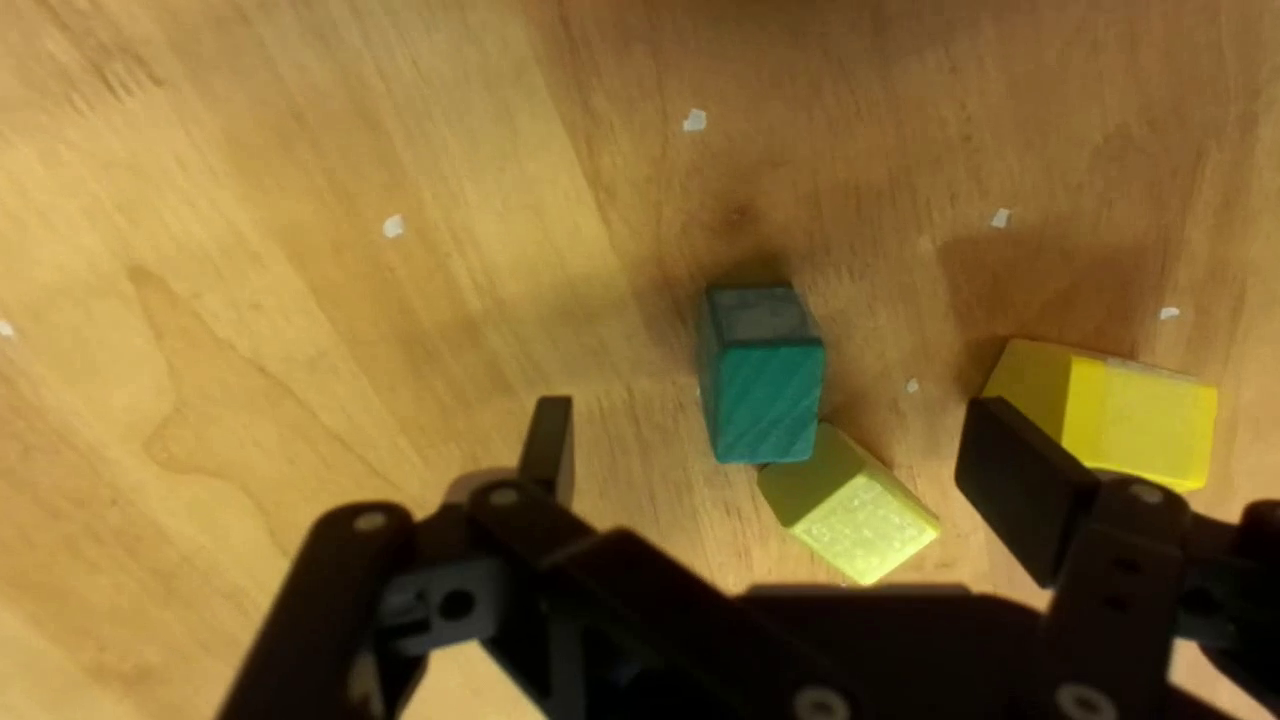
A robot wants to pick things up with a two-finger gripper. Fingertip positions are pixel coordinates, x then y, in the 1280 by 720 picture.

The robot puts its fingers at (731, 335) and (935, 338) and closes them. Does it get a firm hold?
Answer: No

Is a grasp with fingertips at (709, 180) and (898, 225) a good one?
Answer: No

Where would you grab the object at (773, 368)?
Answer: [[662, 352], [836, 349]]

